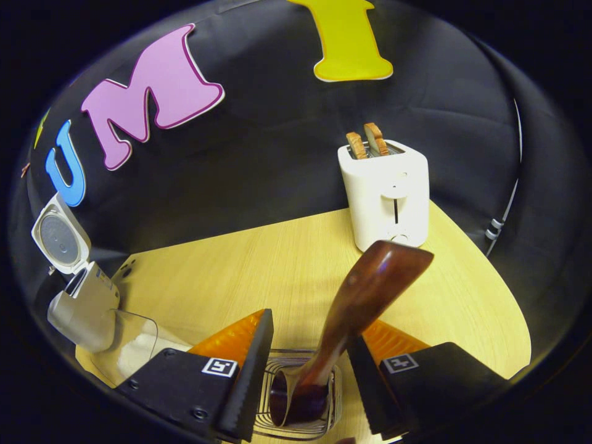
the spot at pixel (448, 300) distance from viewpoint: 17.2 cm.
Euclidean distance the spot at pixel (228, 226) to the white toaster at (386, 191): 39.2 cm.
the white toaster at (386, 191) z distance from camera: 21.1 cm.
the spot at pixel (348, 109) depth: 29.6 cm.
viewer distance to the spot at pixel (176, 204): 41.9 cm.
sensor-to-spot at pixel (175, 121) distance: 26.3 cm.
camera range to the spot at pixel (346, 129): 32.9 cm.
